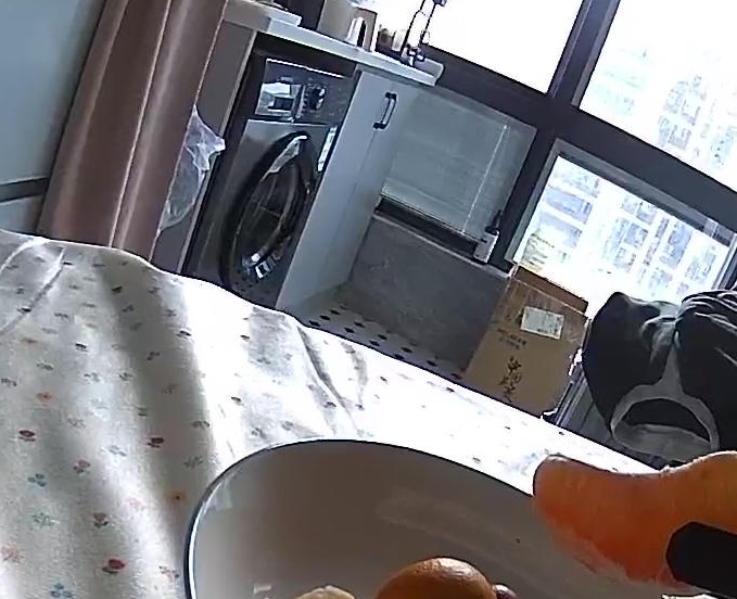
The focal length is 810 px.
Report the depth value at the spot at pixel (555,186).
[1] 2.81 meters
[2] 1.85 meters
[1]
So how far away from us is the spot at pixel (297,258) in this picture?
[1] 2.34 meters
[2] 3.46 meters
[1]
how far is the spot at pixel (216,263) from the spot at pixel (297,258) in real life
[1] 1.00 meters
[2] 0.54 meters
[2]
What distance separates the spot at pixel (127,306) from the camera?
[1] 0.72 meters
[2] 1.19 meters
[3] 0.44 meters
[3]
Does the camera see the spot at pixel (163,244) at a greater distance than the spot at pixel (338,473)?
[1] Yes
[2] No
[1]
